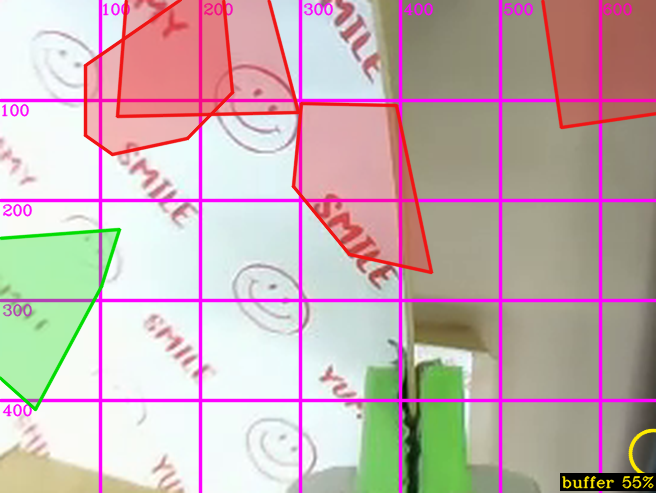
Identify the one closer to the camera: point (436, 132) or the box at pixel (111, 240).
the box at pixel (111, 240)
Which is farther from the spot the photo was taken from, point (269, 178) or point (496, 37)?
point (496, 37)
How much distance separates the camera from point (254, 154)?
about 147 millimetres
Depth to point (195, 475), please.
about 191 millimetres
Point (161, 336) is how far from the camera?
about 171 millimetres
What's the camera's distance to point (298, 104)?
about 141 millimetres
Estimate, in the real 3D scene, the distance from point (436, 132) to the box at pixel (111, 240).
about 197 millimetres
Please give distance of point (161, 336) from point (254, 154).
about 46 millimetres
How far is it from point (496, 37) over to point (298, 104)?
about 191 millimetres
